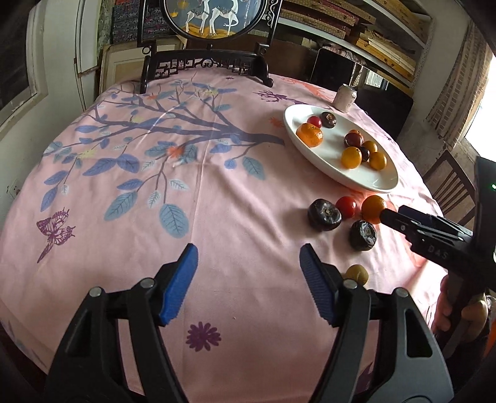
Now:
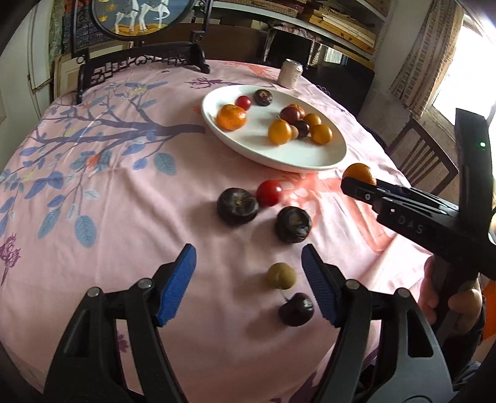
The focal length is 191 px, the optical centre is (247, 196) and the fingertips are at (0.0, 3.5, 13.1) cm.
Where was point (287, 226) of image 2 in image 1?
[362, 235]
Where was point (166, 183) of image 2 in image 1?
[257, 186]
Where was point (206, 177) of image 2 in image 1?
[292, 186]
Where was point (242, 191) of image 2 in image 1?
[328, 203]
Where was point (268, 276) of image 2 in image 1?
[347, 276]
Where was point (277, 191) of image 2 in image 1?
[353, 206]
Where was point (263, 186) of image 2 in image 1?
[342, 201]
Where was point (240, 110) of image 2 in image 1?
[318, 131]
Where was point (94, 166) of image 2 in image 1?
[178, 157]
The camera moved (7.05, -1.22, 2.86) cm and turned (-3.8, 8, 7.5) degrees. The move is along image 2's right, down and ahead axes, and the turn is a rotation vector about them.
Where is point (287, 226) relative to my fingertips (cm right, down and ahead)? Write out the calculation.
In image 1: (362, 235)
Lens distortion: too large to triangulate
Depth by eye: about 18.0 cm
Right of the camera = (x - centre x) * depth / focal length = (287 - 247) * 18.0 / 191 = 3.8 cm
Down from the camera = (y - centre y) * depth / focal length = (226 - 196) * 18.0 / 191 = 2.8 cm
Offset = (right, down, depth) - fingertips = (3.8, 2.8, 18.0) - (0.0, 3.5, 13.1) = (3.8, -0.7, 4.9) cm
Would the fingertips close on that exact spot? no
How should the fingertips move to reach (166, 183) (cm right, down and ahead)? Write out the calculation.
In image 1: (257, 186)
Lens distortion: too large to triangulate
Depth by eye: about 20.2 cm
Right of the camera: about -9.3 cm
Down from the camera: about -1.5 cm
Offset = (right, down, depth) - fingertips = (-9.3, -1.5, 20.2) - (0.0, 3.5, 13.1) = (-9.3, -5.0, 7.1) cm
Would the fingertips close on that exact spot? no
